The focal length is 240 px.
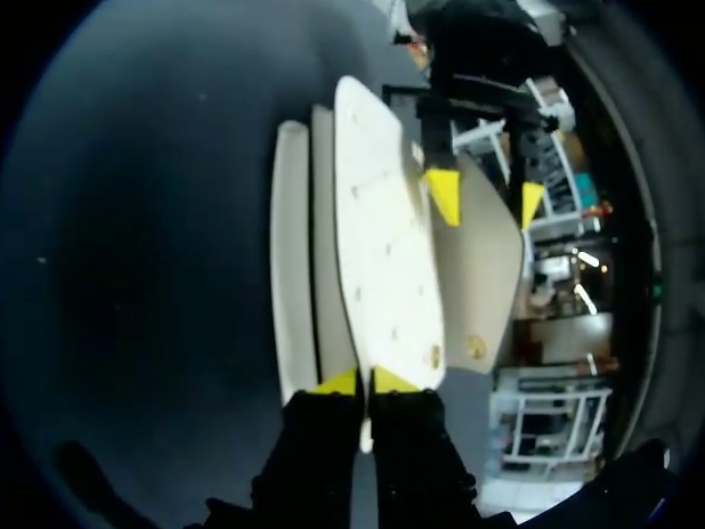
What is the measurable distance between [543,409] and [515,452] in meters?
0.95

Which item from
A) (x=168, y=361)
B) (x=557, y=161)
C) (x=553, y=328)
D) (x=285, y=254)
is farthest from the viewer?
(x=553, y=328)

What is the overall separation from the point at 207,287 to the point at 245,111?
0.12 metres

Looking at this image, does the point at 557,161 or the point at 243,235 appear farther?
the point at 557,161

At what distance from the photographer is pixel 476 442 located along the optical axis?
0.34 meters

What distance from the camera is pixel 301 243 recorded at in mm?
144

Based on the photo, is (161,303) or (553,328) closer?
(161,303)

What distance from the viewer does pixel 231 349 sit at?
0.362 feet

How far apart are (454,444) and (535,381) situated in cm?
316.0

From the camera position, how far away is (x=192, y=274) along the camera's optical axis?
0.10 m

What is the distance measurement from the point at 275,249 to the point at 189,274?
52mm

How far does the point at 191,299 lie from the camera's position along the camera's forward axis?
0.10m

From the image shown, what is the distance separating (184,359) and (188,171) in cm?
9.9

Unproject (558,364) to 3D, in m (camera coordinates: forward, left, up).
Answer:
(2.318, -2.938, -1.398)

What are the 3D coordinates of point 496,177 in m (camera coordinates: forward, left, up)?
(2.466, -1.748, 1.098)

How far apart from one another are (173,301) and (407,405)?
11.3 cm

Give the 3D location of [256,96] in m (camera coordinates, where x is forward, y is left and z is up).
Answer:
(0.141, 0.074, 0.128)

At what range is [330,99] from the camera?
199mm

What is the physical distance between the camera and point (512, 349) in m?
3.96

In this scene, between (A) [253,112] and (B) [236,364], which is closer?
(B) [236,364]

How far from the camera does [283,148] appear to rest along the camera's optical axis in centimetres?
14.9

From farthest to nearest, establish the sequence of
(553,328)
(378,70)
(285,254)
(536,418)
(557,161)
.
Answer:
1. (553,328)
2. (536,418)
3. (557,161)
4. (378,70)
5. (285,254)

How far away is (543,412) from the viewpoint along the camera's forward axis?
200.9cm
